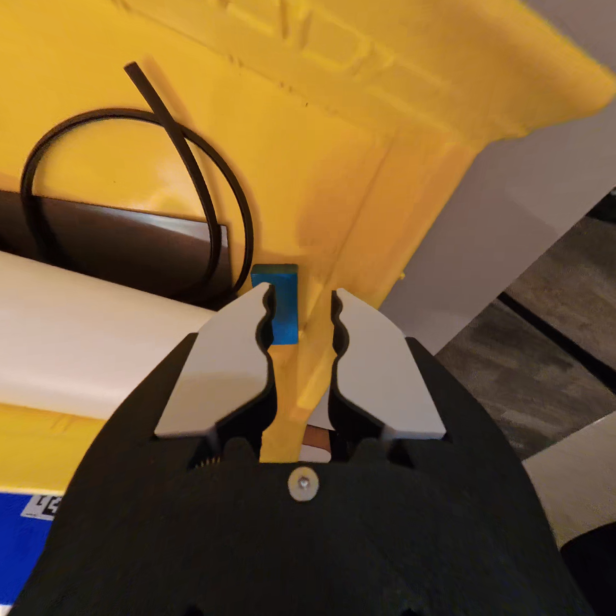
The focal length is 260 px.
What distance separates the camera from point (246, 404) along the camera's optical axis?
0.225ft

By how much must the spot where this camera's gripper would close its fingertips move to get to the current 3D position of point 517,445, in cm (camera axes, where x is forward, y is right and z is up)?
(174.0, 152.5, -101.4)

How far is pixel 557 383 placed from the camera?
1467 millimetres

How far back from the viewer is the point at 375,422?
65 mm

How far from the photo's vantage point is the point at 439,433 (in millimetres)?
63

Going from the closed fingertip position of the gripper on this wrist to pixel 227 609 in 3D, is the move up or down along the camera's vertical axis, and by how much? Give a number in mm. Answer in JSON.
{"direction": "down", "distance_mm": 52}

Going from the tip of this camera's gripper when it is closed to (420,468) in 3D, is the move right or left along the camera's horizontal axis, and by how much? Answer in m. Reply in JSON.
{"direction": "right", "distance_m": 0.026}

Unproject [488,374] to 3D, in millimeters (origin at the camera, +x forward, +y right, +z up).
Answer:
(1385, 965, -358)

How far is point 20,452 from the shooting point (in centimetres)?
13.3

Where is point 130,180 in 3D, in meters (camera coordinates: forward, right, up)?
(0.140, -0.096, 0.069)

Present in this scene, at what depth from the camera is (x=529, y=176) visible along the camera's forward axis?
0.155 meters

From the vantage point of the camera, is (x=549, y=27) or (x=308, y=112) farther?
(x=308, y=112)

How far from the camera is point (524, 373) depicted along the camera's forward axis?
1.399m

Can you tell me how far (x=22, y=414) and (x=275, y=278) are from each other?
16.0 cm

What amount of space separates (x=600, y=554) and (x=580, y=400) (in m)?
1.946

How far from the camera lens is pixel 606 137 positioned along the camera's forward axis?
0.146 metres

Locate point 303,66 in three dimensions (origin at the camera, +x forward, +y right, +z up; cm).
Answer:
(9.1, -0.2, 8.5)

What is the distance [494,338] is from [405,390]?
1455 mm

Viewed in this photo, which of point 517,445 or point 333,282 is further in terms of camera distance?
point 517,445

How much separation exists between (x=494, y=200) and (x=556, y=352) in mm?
1663

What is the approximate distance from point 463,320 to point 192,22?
9.44 inches

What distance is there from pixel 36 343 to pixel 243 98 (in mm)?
149

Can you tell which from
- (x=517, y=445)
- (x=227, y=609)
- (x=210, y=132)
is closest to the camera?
(x=227, y=609)

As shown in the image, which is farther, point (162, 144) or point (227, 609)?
point (162, 144)

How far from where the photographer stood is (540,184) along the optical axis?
0.517ft

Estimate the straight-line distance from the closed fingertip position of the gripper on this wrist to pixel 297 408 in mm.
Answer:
89

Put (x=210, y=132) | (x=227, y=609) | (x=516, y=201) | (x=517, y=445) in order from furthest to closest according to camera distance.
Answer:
(x=517, y=445)
(x=516, y=201)
(x=210, y=132)
(x=227, y=609)
